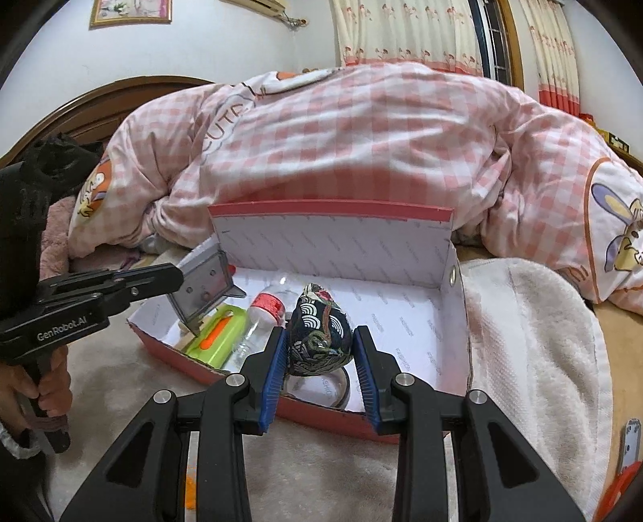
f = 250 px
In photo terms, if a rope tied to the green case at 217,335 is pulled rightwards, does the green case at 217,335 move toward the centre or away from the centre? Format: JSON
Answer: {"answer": "toward the centre"}
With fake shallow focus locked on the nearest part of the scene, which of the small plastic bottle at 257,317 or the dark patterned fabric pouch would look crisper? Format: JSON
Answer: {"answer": "the dark patterned fabric pouch"}
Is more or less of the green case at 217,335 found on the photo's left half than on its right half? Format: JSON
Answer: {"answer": "more"}
